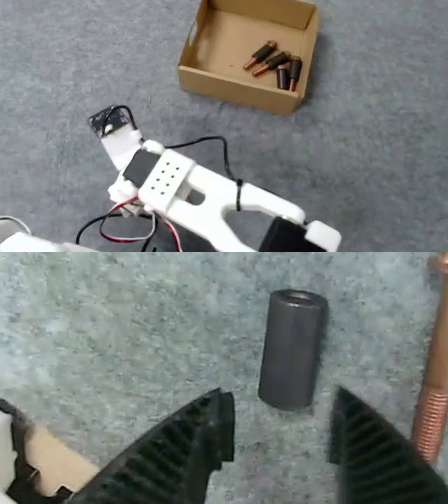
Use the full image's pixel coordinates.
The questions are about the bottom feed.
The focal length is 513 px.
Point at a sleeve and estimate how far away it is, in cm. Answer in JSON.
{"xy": [291, 349], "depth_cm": 15.5}
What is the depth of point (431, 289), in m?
0.158
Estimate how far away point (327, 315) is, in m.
0.163
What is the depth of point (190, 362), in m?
0.173
